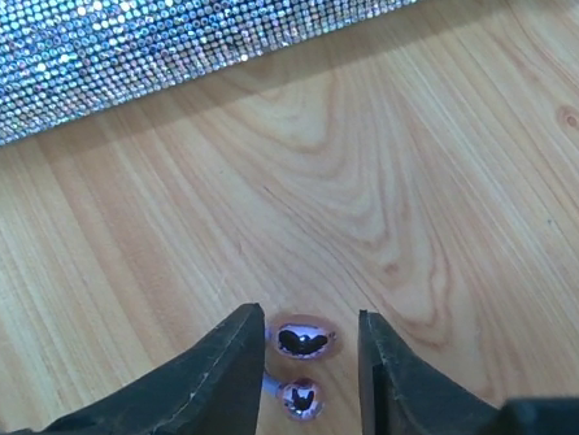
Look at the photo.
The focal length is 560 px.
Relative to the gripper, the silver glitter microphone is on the left.
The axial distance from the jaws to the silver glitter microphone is 56 millimeters.
